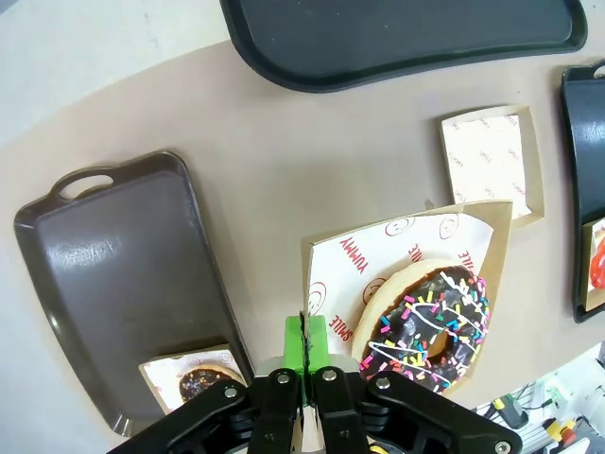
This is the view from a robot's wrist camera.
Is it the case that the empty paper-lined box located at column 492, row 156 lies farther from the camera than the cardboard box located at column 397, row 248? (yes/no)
Yes
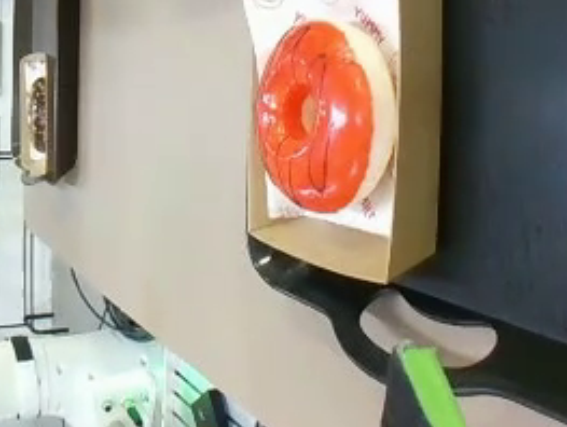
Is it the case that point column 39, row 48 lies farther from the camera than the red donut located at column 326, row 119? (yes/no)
Yes
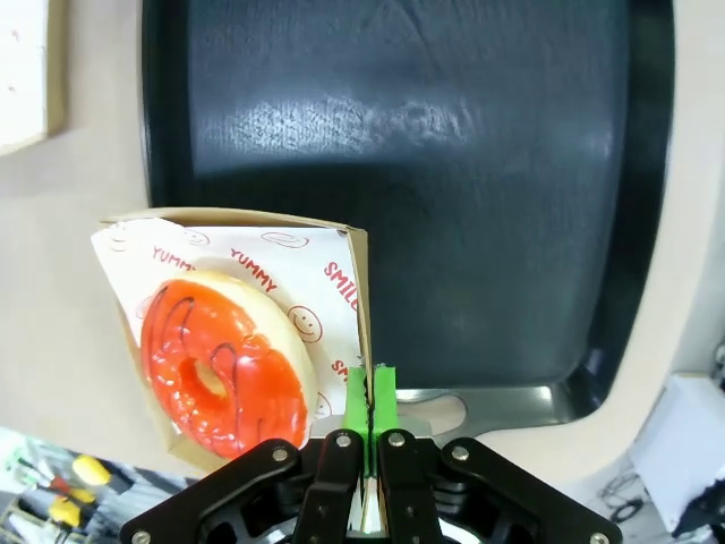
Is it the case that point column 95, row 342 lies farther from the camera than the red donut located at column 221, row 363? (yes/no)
Yes
